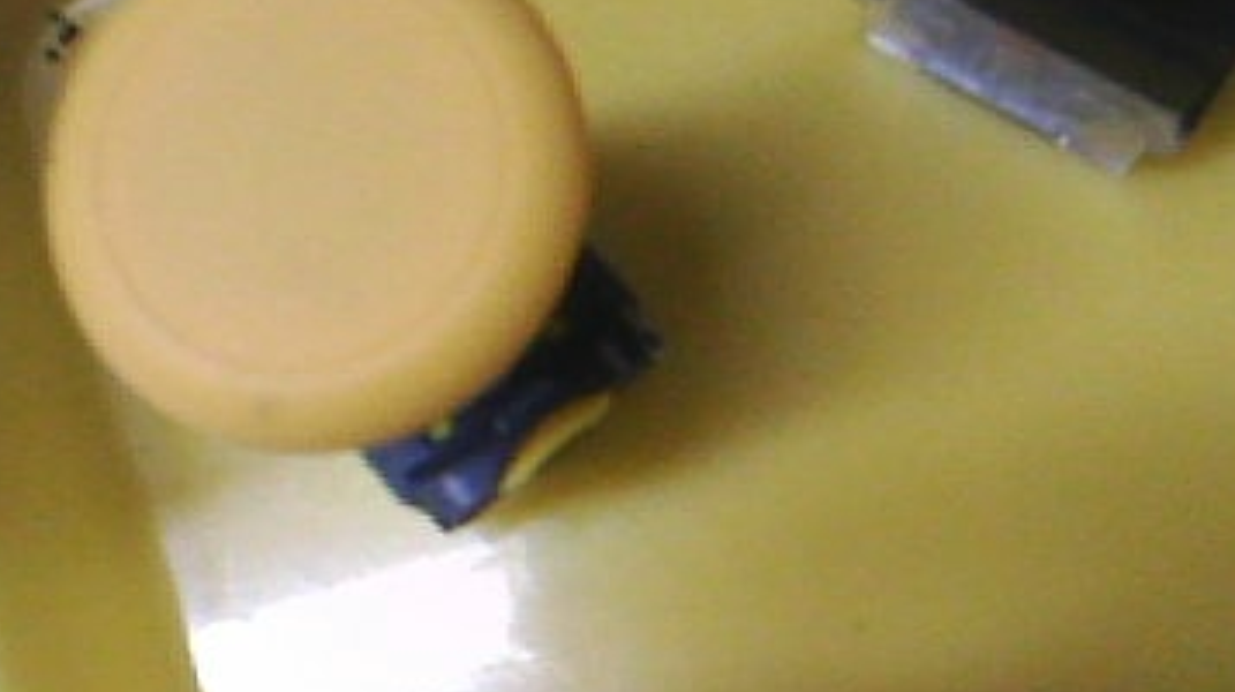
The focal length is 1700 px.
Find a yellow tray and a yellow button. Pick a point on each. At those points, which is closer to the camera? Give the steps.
Yellow tray: at (1060, 531), depth ≈ 18.0 cm
Yellow button: at (316, 150), depth ≈ 11.6 cm
Depths: 11.6 < 18.0
Answer: yellow button
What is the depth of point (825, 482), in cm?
18.4
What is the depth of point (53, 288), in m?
0.19
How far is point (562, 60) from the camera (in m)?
0.12
